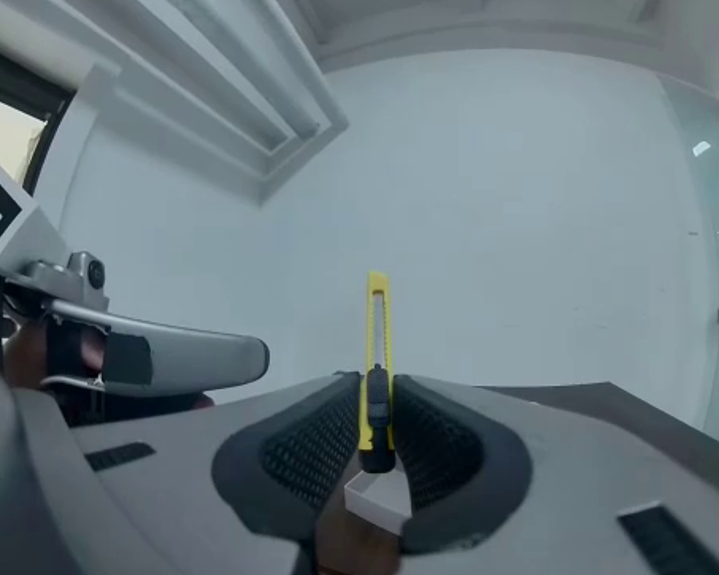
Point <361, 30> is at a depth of 53.1 inches.
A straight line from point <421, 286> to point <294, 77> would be 50.0 inches long.
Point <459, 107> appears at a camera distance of 41.0 inches.
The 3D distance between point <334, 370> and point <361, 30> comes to 100.3 inches.
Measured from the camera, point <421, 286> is 42.2 inches away.
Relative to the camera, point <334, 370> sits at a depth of 46.4 inches.
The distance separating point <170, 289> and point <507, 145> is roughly 68.4 inches.
